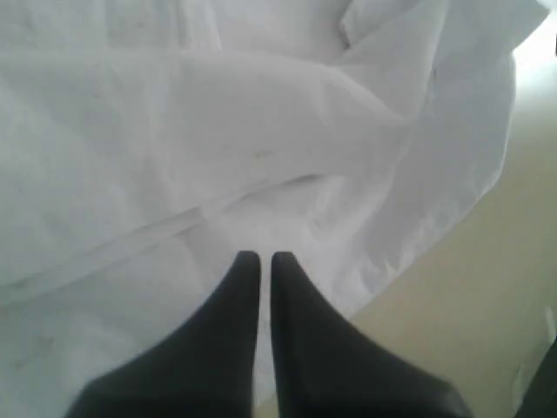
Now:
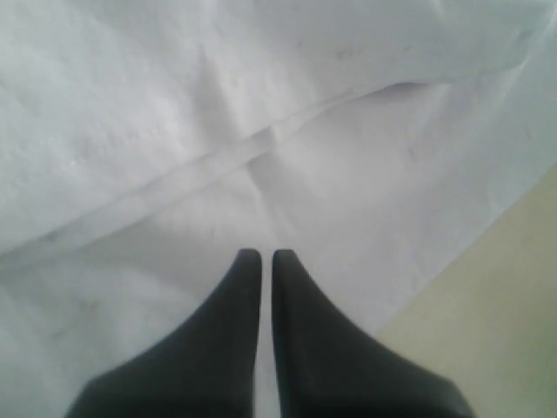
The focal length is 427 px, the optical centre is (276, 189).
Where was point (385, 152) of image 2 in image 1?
[295, 226]
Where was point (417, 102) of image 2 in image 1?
[319, 188]
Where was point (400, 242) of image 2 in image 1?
hidden
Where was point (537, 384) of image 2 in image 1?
out of view
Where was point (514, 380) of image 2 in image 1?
out of view
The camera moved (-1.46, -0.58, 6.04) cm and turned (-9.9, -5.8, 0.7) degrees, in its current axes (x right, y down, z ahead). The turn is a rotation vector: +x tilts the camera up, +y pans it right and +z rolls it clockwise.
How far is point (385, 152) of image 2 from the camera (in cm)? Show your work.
Match in image 1: (295, 226)
Lens distortion: small
Without the rotation = (295, 226) rotated by (9.9, 5.8, -0.7) degrees = (339, 151)
Parallax in x = 339 − 385 = -46 px
Pixels from centre = 339 − 276 = 63 px
Depth = (focal length × move right − pixels from centre × move ahead) / parallax = (427 × (-1.46) − 63 × 6.04) / (-46) = (-623.42 − 380.52) / (-46) = -1003.94 / (-46) = 21.8 cm
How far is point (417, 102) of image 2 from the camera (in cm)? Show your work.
Match in image 1: (319, 188)
Lens distortion: small
Without the rotation = (319, 188) rotated by (9.9, 5.8, -0.7) degrees = (364, 112)
Parallax in x = 364 − 417 = -53 px
Pixels from centre = 364 − 276 = 88 px
Depth = (focal length × move right − pixels from centre × move ahead) / parallax = (427 × (-1.46) − 88 × 6.04) / (-53) = (-623.42 − 531.52) / (-53) = -1154.94 / (-53) = 21.8 cm
